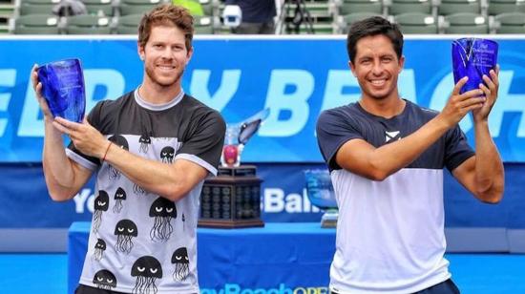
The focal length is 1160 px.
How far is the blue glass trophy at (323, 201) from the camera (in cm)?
746.1
